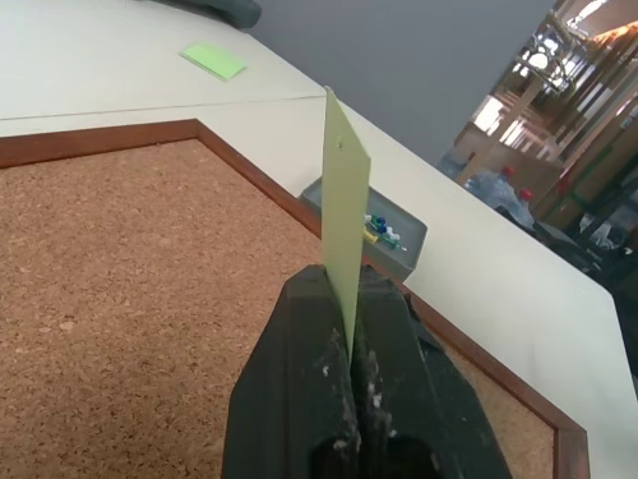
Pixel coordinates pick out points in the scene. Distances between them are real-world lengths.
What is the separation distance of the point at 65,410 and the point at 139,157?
154 millimetres

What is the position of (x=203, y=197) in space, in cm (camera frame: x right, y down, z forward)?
(-6.0, -2.2, 25.8)

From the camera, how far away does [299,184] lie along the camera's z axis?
36.2 cm

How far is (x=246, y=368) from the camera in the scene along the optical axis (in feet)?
0.224

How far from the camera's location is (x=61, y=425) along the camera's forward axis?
5.09 inches

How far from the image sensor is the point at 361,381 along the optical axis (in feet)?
0.209

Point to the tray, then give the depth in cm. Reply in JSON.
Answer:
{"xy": [407, 230], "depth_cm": 39.9}

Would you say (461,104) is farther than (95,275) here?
Yes

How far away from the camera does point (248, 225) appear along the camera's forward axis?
0.851 feet

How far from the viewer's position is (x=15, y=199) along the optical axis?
18.5 centimetres

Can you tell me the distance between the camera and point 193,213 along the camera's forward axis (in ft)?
0.791

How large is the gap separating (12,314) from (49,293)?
15 mm

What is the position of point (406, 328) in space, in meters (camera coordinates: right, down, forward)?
(0.012, 0.012, 0.070)

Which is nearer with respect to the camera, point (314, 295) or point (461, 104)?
point (314, 295)

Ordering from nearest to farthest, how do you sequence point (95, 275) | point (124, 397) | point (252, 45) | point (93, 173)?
1. point (124, 397)
2. point (95, 275)
3. point (93, 173)
4. point (252, 45)

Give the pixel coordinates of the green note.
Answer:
[346, 196]

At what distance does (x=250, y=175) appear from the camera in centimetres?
30.2

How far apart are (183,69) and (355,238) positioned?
0.417 metres
